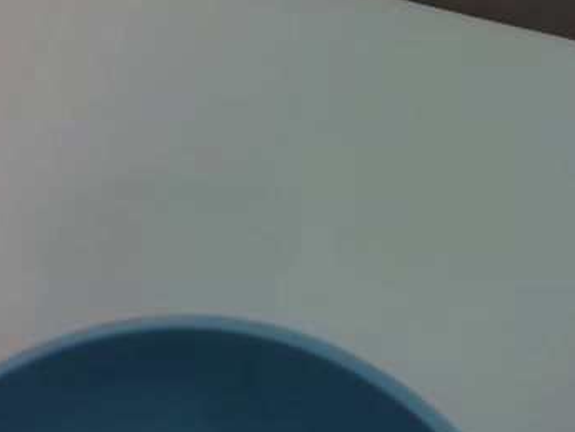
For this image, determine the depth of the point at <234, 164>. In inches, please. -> 16.1
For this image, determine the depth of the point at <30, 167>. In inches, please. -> 16.2
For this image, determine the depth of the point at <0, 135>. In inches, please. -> 16.7
